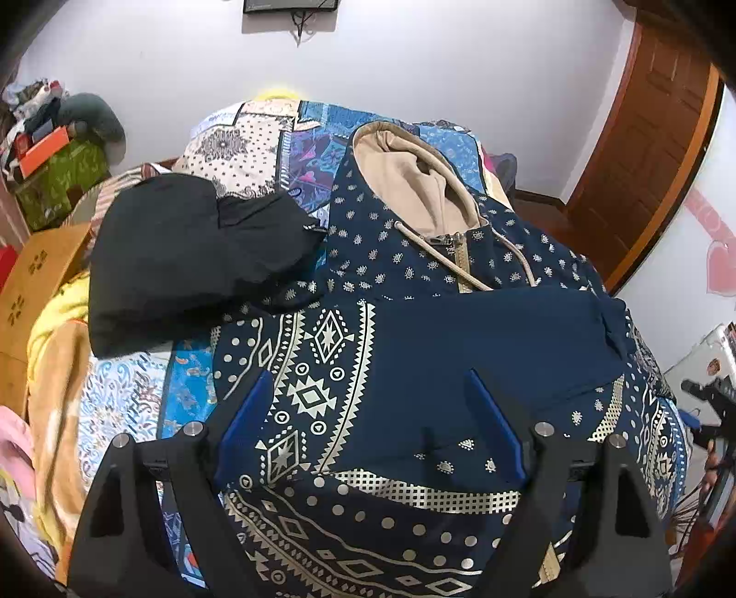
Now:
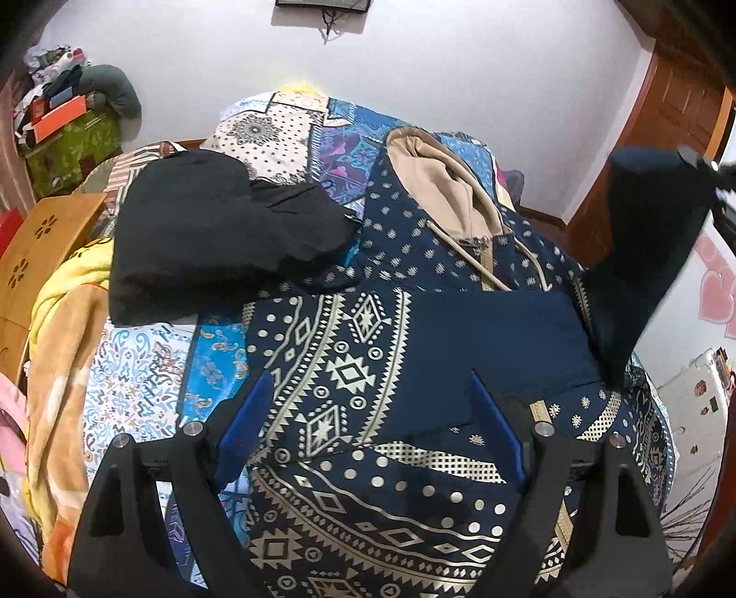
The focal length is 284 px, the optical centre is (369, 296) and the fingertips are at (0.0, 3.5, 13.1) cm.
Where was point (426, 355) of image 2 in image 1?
[391, 372]
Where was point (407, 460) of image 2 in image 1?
[368, 489]
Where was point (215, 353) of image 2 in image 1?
[189, 378]
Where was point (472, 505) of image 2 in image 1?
[438, 537]
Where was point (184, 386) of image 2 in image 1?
[162, 413]
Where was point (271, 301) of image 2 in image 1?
[234, 325]
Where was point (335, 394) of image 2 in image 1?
[296, 419]
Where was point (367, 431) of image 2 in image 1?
[325, 458]
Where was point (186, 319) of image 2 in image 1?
[161, 347]
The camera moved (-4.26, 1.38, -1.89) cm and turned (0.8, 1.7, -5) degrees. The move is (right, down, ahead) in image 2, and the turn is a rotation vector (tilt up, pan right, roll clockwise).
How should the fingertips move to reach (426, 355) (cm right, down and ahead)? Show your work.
Same point in image 1: (391, 372)
Lens distortion: small
Corrected for the turn = (391, 372) rotated by (-0.8, -1.7, 5) degrees = (376, 377)
Shift in x = 376 - 426 = -50 px
Pixels from centre = 376 - 369 = 7 px
Depth = (focal length * move right - pixels from centre * move ahead) / shift = (284 * (-4.26) - 7 * (-1.89)) / (-50) = (-1209.84 - (-13.23)) / (-50) = -1196.61 / (-50) = 23.9 cm
Right of the camera ≈ 5.0 cm
Down from the camera ≈ 5.1 cm
From the fingertips = (right, down, depth) - fingertips = (5.0, 5.1, 23.9) - (0.0, 3.5, 13.1) = (5.0, 1.6, 10.8) cm
Between the fingers? no
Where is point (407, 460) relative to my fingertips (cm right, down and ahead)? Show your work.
Same point in image 1: (368, 489)
Lens distortion: too large to triangulate
Depth ≈ 17.0 cm
Right of the camera ≈ 2.7 cm
Down from the camera ≈ 11.3 cm
From the fingertips = (right, down, depth) - fingertips = (2.7, 11.3, 17.0) - (0.0, 3.5, 13.1) = (2.7, 7.8, 3.9) cm
Between the fingers? no
